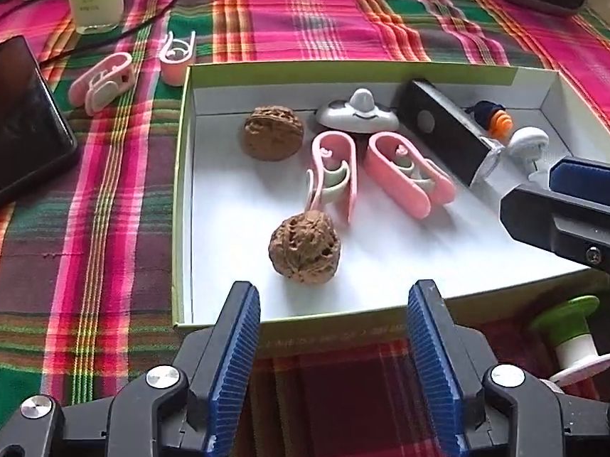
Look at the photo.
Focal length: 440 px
(1) If this photo were printed on thin paper and viewed through the back against a light, would the walnut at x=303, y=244 appear to the right or left of the pink clip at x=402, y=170?
Options: right | left
Solution: right
(2) Would nudging the camera leftward bring the pink clip closer to the middle of the view?
Options: yes | no
Solution: no
